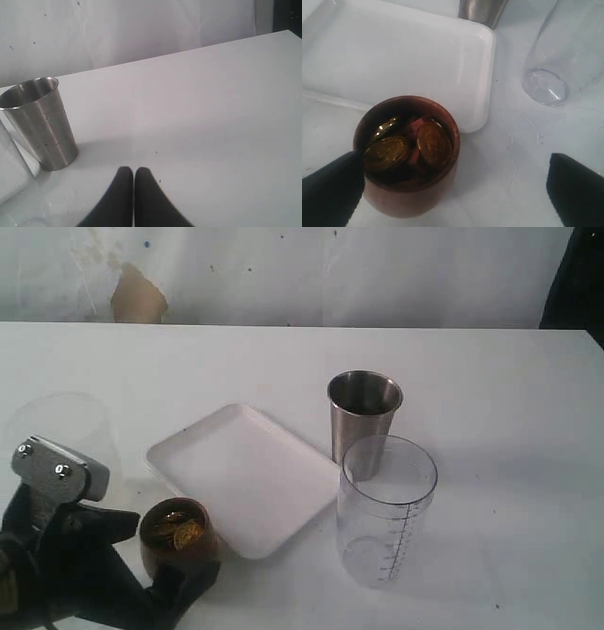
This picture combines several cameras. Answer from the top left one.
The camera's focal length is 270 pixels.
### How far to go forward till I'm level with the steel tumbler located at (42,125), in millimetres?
Around 279 mm.

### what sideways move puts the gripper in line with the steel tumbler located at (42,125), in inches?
5.0 in left.

